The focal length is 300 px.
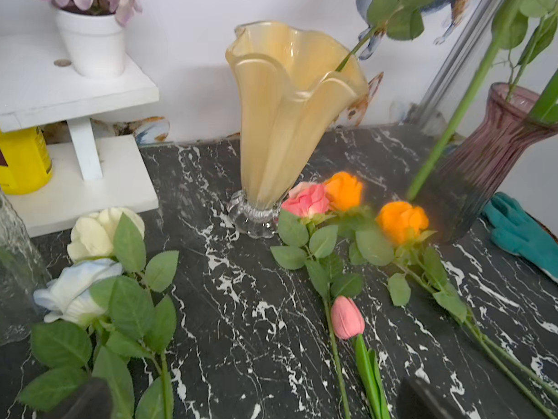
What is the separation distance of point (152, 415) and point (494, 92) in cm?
50.8

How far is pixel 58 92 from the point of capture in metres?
0.283

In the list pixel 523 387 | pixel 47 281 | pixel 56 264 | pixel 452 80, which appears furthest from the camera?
pixel 452 80

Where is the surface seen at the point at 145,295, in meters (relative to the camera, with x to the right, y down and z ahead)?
(-0.140, 0.084, 0.306)

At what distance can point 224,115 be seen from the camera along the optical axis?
1.882 feet

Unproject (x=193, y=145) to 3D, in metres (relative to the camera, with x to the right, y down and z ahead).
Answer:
(-0.155, -0.107, 0.541)

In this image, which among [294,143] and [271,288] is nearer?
[294,143]

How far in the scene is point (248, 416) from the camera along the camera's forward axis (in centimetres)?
28.7

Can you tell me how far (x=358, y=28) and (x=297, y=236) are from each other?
0.393 m

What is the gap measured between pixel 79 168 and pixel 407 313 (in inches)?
19.34

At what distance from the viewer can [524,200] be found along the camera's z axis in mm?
706

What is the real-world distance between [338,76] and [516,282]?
0.448 metres

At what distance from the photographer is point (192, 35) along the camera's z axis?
18.07 inches

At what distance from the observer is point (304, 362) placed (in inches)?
13.24

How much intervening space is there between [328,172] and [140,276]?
375 mm

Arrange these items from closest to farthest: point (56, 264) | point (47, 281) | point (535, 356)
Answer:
point (47, 281) → point (56, 264) → point (535, 356)

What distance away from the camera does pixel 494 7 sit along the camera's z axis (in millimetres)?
668

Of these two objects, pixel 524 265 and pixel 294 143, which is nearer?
pixel 294 143

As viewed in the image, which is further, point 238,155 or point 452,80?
point 452,80

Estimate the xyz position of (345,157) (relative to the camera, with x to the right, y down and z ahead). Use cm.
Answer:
(13.1, -9.7, 62.9)

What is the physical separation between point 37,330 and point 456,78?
904 mm

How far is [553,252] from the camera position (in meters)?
0.553

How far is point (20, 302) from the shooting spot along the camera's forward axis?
0.836ft
